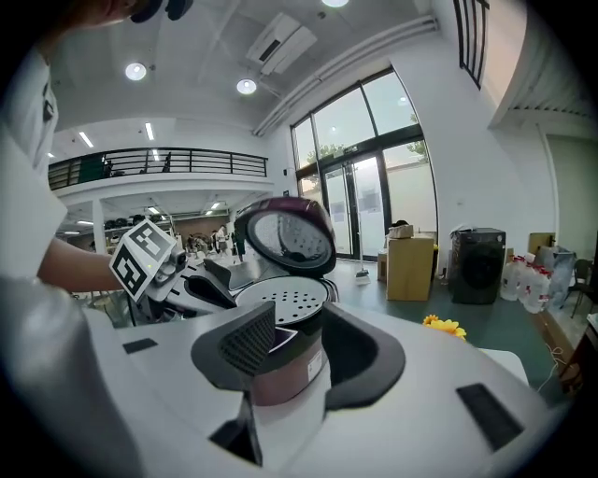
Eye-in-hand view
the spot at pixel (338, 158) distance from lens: 3.2 metres
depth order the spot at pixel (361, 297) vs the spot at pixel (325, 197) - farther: the spot at pixel (325, 197)
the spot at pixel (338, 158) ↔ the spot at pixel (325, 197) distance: 1.1 metres
